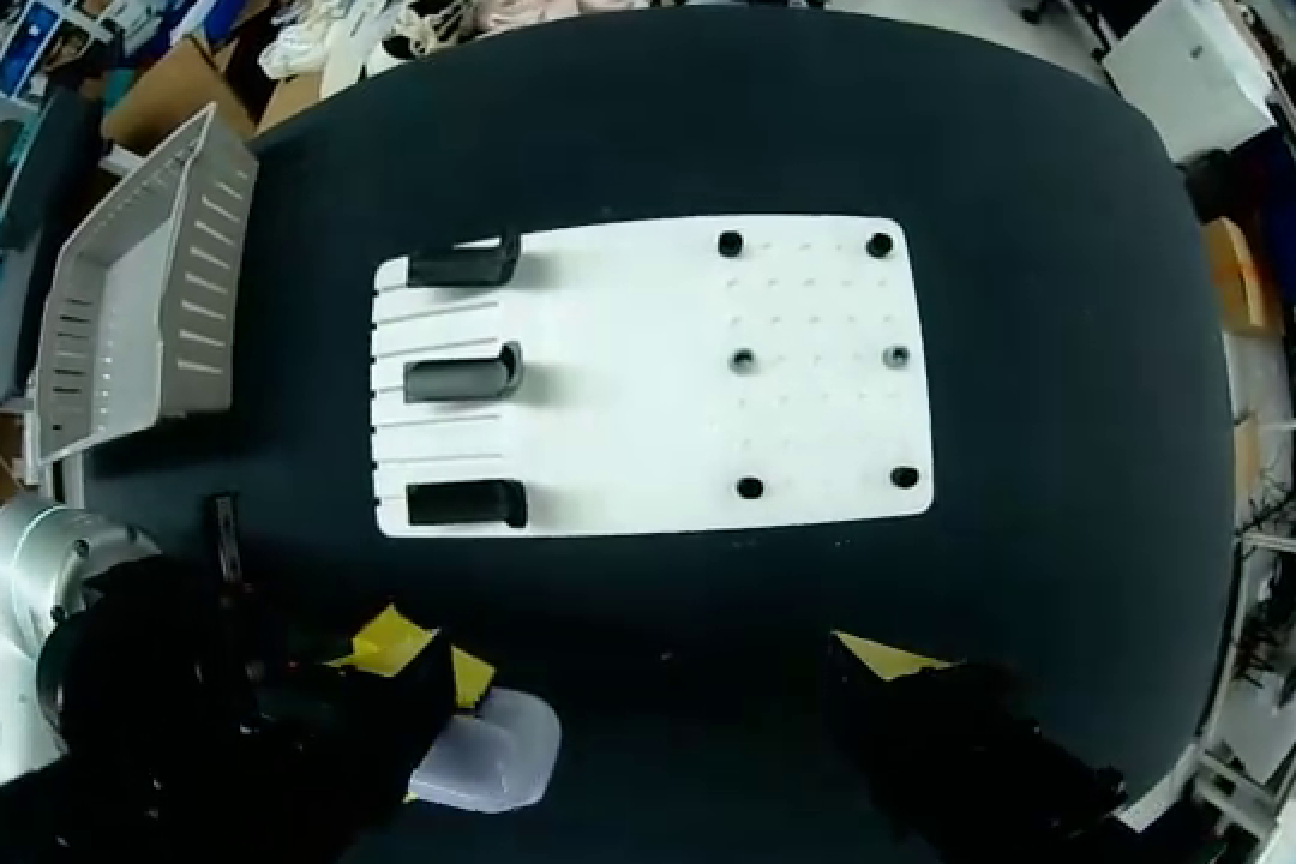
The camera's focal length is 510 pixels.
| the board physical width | 6.2 in |
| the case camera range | 4.1 in |
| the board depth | 9.6 in |
